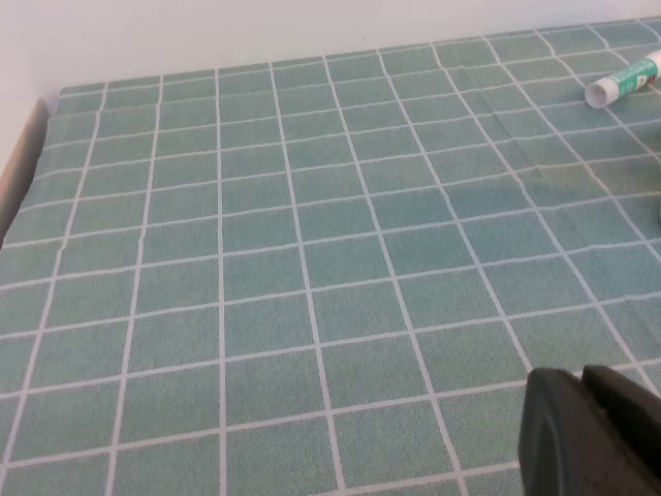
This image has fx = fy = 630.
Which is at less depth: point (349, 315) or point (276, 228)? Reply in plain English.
The nearer to the camera, of point (349, 315) and point (276, 228), is point (349, 315).
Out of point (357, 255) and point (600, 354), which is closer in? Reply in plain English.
Between point (357, 255) and point (600, 354), the one closer to the camera is point (600, 354).
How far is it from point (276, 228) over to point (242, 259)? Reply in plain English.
Measured point to point, point (276, 228) and point (242, 259) are 3.3 centimeters apart.
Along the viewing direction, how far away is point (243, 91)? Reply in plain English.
The camera's distance to point (243, 91) comes out to 53.2 centimeters.
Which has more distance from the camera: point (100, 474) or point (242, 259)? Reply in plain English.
Comparing how far point (242, 259) and point (100, 474) are from the camera, the farther is point (242, 259).
